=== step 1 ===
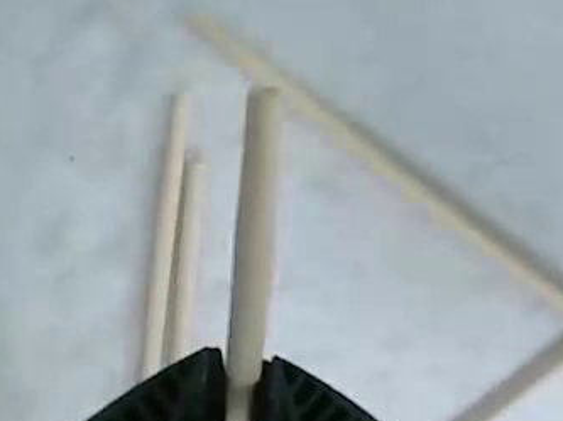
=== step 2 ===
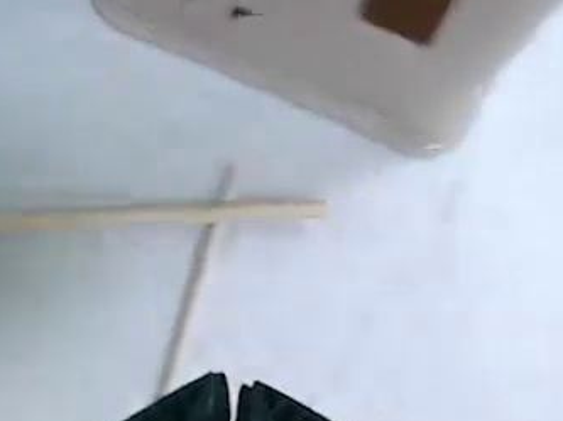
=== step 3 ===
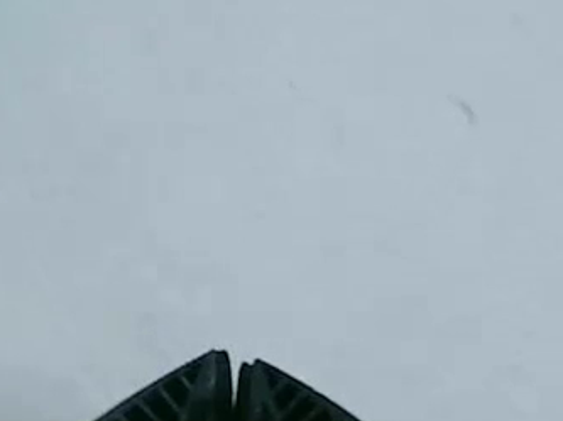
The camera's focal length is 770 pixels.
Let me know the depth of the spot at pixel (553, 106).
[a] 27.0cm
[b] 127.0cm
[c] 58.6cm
[a] 27.0cm
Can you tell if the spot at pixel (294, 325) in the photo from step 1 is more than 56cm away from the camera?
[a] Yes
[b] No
[b] No
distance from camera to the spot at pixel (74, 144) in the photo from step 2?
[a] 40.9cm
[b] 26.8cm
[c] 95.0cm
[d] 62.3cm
[b] 26.8cm
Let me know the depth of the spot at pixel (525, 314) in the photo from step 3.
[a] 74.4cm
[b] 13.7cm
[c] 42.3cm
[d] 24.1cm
[d] 24.1cm
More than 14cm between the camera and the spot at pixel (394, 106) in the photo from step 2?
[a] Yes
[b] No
[a] Yes
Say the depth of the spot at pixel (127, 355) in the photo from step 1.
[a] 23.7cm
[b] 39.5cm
[a] 23.7cm
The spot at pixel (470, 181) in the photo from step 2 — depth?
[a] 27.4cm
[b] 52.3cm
[a] 27.4cm
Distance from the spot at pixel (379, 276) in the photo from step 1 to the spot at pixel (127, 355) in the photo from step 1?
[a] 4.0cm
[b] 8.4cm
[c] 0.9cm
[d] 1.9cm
[b] 8.4cm
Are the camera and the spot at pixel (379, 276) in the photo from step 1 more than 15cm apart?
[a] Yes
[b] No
[a] Yes
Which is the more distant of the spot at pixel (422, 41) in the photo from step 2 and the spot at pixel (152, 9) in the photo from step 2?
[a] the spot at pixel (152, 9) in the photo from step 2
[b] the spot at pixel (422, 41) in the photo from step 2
[a] the spot at pixel (152, 9) in the photo from step 2
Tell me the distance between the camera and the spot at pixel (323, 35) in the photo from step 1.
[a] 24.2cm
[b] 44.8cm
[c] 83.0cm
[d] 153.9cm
[a] 24.2cm
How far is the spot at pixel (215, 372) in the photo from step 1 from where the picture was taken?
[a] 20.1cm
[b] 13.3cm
[b] 13.3cm
